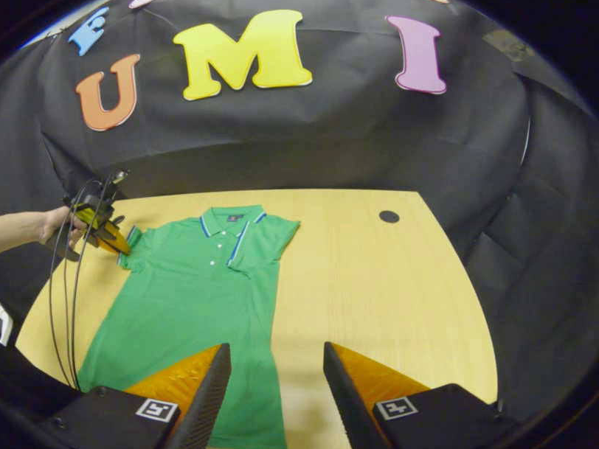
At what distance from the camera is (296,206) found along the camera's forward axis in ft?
2.12

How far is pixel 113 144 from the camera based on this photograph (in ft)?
1.91

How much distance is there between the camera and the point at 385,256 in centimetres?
46.9

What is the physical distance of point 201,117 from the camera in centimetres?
56.2

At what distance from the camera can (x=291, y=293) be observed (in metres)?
0.40

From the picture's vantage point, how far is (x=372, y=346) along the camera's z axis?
30.7 cm

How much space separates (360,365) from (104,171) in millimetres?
979

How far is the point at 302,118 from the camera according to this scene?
0.56 metres

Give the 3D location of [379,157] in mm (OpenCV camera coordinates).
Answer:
(230, -218, 630)

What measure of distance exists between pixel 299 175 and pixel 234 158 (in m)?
0.19

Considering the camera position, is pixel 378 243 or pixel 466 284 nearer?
pixel 466 284

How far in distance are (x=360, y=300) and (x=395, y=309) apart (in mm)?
66

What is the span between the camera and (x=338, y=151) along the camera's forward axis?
62.7 centimetres

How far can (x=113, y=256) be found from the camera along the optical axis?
484 millimetres

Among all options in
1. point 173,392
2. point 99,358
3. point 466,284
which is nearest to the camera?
point 173,392

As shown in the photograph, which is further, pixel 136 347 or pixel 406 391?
pixel 136 347

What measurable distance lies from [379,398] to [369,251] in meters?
0.43

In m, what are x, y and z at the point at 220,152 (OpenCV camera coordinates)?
(-0.218, -0.241, 0.633)

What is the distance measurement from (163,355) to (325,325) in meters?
0.27

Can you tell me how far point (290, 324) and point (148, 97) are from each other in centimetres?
76.1

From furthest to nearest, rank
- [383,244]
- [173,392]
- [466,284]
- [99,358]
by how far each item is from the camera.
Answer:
[383,244]
[466,284]
[99,358]
[173,392]

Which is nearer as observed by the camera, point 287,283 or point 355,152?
point 287,283

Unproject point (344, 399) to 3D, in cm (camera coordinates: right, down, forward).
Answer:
(2.5, 9.1, 8.1)
